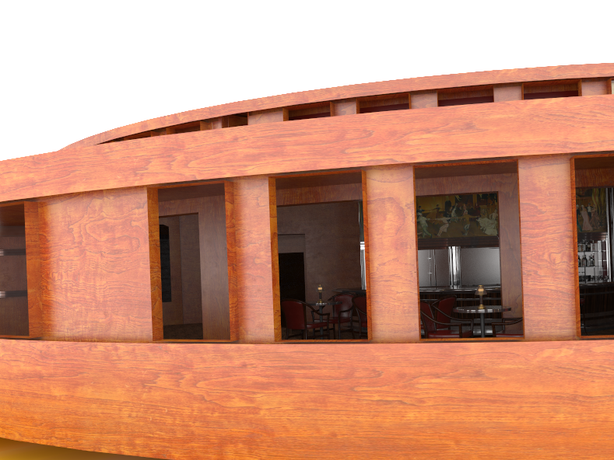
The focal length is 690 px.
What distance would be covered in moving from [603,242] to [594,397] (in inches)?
516

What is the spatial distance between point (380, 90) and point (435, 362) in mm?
4126

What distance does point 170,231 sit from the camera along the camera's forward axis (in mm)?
16193

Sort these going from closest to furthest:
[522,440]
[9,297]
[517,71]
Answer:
[522,440] < [517,71] < [9,297]

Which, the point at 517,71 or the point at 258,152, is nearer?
the point at 258,152

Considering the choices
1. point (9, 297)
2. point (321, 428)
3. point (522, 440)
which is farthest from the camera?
point (9, 297)

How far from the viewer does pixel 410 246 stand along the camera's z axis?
5773 millimetres

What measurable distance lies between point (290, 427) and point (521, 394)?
194cm

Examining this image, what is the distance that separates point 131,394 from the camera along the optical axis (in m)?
6.50

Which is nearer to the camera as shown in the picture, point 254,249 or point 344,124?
point 344,124

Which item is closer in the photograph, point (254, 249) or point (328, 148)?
point (328, 148)

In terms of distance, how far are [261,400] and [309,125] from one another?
94.1 inches

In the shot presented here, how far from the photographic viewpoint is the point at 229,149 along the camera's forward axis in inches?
241

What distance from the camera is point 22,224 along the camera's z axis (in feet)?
44.7

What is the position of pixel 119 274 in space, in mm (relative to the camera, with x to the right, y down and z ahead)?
(-1844, 444, 6889)

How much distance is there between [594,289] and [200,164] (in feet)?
37.0

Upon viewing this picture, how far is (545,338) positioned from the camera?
548 centimetres

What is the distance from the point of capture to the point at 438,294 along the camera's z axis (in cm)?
1471

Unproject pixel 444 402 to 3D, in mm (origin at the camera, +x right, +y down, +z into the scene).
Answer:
(1106, 1384, 5438)

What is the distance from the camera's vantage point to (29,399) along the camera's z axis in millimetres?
7223

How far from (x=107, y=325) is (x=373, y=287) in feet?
9.28

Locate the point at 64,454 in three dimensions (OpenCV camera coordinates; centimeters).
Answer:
(-292, 271, 836)

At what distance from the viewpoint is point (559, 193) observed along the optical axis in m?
5.51
